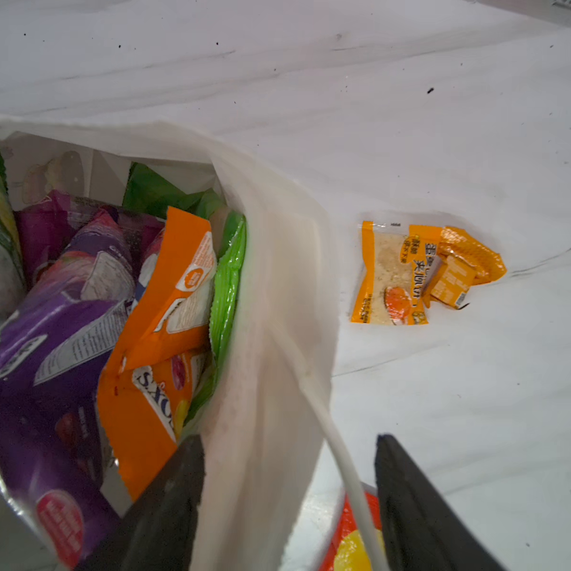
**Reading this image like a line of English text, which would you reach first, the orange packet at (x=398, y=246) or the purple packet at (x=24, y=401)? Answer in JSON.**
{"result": "the purple packet"}

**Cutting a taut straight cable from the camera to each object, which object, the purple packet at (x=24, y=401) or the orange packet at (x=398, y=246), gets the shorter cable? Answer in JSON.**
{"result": "the purple packet"}

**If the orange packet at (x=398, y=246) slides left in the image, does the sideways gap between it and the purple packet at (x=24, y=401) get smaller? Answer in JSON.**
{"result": "yes"}

